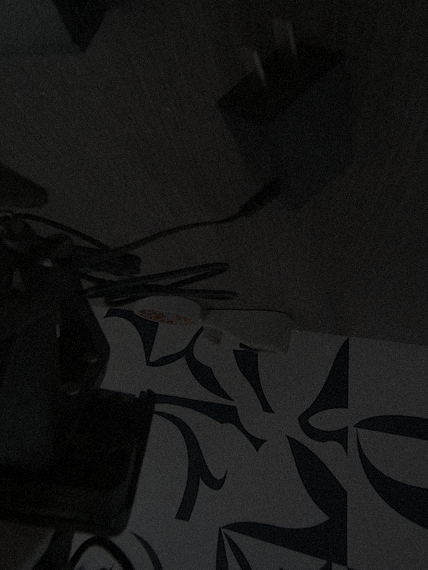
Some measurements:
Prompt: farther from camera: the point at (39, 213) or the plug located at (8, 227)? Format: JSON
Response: {"estimate": "point at (39, 213)"}

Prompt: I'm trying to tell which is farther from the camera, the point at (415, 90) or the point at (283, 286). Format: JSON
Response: {"estimate": "point at (283, 286)"}

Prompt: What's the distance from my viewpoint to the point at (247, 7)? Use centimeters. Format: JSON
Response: {"estimate_cm": 9.4}

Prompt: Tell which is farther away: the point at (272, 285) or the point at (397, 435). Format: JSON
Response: {"estimate": "point at (397, 435)"}

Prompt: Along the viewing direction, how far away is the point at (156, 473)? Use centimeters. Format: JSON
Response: {"estimate_cm": 55.4}

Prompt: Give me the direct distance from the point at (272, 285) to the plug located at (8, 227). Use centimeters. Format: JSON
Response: {"estimate_cm": 27.4}

